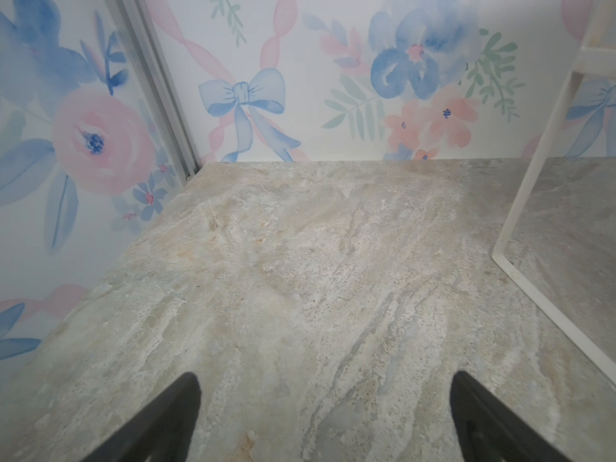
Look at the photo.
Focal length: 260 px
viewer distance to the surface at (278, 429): 16.4 cm
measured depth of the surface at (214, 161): 51.1 cm
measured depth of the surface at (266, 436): 16.2 cm
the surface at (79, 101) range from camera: 32.8 cm
